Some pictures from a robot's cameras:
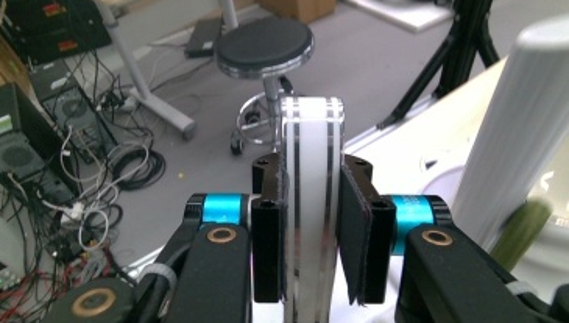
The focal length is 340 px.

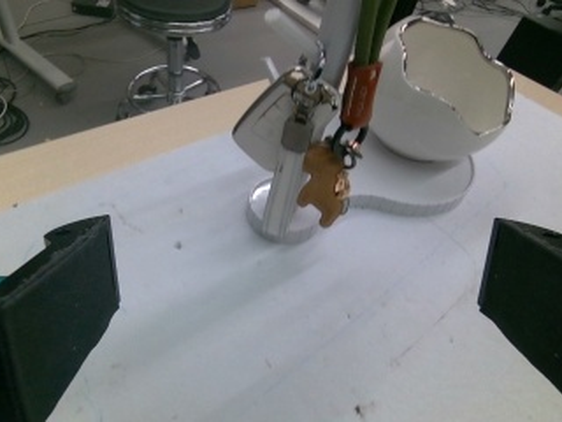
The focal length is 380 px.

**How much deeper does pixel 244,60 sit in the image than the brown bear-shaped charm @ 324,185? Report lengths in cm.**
152.6 centimeters

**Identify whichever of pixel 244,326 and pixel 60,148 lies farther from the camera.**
pixel 60,148

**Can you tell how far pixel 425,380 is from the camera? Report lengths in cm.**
23.7 centimeters

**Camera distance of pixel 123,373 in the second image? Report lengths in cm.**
20.6 centimeters

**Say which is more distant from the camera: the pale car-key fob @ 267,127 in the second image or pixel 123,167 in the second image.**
pixel 123,167 in the second image

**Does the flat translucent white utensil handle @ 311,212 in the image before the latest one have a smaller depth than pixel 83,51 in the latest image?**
yes

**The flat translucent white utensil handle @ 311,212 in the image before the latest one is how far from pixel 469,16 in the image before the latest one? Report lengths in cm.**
118.1 centimeters

